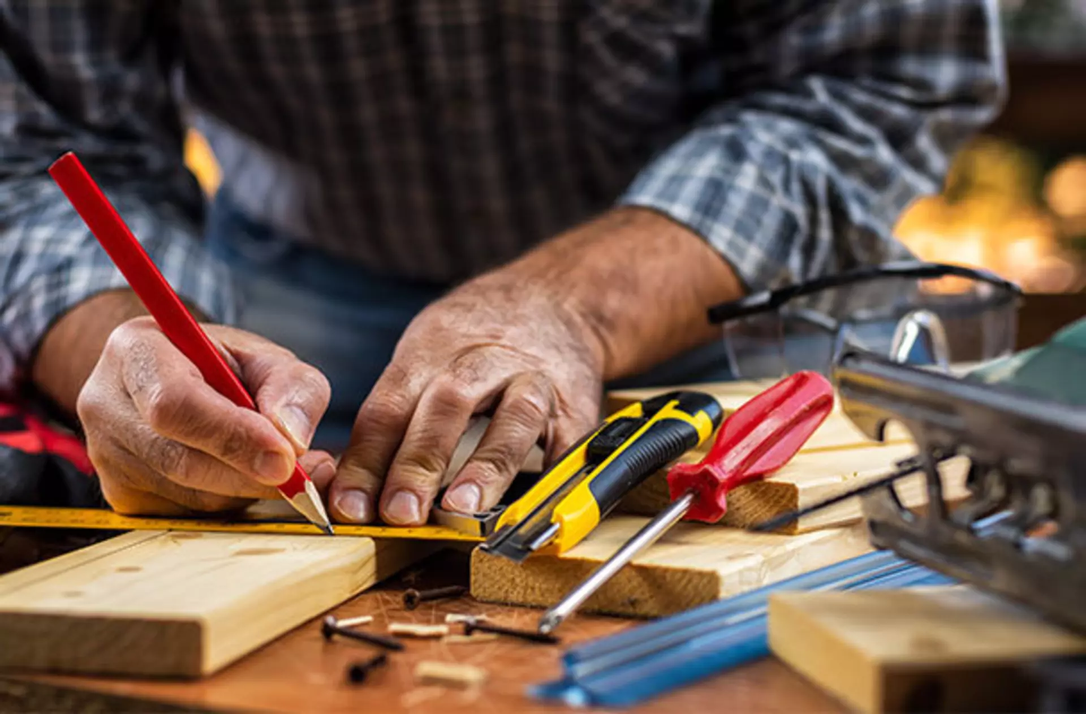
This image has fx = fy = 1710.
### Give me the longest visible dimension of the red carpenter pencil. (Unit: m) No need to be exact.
0.22 m

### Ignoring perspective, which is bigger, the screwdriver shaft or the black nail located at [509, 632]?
The screwdriver shaft

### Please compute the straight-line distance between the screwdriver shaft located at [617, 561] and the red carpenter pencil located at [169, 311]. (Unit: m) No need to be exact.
0.25 m

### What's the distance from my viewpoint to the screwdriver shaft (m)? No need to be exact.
0.76 m

